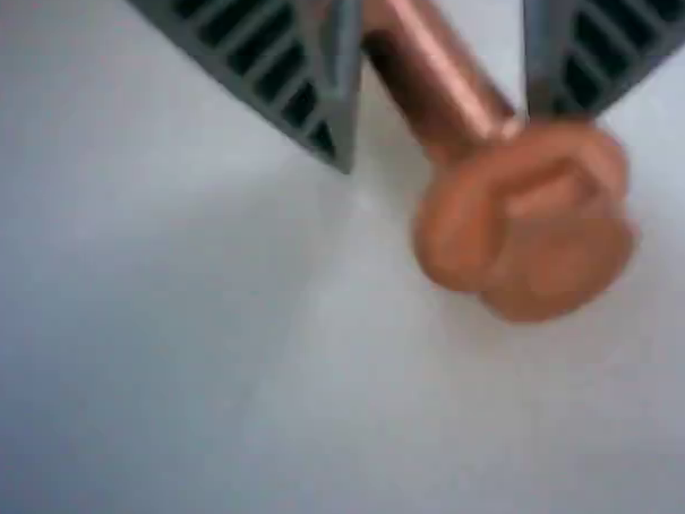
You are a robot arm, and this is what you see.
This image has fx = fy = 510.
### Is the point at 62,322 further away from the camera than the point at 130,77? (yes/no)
Yes

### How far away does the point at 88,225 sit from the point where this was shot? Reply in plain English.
From the lens, the point at 88,225 is about 140 mm away.

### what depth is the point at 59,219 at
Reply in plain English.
In camera coordinates, the point at 59,219 has a depth of 139 mm.

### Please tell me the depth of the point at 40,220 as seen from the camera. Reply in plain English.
The distance between the lens and the point at 40,220 is 139 mm.

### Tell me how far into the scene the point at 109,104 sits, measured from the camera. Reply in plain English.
The point at 109,104 has a depth from the camera of 129 mm.

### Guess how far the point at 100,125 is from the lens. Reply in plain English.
From where the picture was taken, the point at 100,125 is about 130 mm away.

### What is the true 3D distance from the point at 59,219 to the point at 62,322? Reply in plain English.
Straight-line distance, the point at 59,219 to the point at 62,322: 32 mm.

